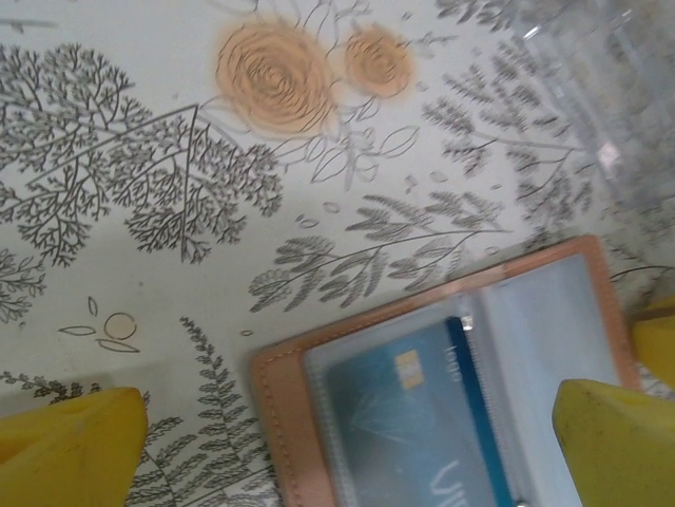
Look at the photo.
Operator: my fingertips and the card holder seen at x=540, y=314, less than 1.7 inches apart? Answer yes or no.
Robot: No
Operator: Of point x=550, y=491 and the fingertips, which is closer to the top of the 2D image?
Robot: The fingertips
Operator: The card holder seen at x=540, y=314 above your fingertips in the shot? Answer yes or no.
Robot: Yes
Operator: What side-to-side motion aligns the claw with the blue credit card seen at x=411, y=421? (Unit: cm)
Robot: 2.1 centimeters to the right
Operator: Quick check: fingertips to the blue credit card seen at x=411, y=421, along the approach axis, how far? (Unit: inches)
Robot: 1.0 inches
